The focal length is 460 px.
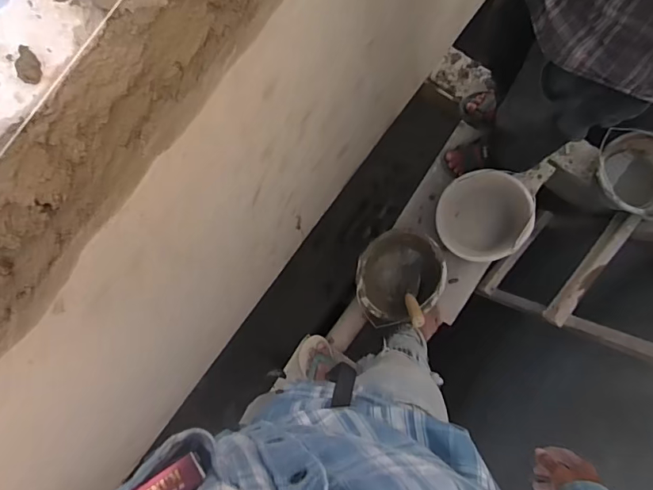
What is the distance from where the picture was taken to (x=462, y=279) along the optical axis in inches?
54.05

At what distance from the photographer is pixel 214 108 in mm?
585

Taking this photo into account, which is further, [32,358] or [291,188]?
[291,188]

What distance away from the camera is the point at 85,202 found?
1.613 ft

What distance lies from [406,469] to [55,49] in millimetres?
431

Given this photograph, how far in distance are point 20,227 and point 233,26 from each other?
0.304m

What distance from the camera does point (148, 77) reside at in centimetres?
45.2

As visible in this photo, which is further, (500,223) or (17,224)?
(500,223)

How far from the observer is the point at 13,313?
0.507 m

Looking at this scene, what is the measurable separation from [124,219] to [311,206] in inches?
32.30

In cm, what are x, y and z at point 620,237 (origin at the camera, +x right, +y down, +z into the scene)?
(95.2, -2.4, 148.5)

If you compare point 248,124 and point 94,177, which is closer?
point 94,177

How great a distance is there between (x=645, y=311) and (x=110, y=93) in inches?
64.94

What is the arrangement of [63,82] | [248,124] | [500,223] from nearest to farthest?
1. [63,82]
2. [248,124]
3. [500,223]

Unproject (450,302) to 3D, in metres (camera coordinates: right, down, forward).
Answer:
(0.375, 0.174, 1.387)

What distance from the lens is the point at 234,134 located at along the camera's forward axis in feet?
2.228

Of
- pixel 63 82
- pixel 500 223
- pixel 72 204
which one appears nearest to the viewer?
pixel 63 82

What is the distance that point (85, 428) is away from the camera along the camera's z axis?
2.909 feet

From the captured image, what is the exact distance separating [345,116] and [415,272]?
20.62 inches

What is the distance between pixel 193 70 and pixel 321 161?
0.669m

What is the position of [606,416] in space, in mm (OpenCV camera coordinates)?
(784, 480, 1282)

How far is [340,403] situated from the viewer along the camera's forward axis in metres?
0.522

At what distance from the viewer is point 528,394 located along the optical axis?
1624mm
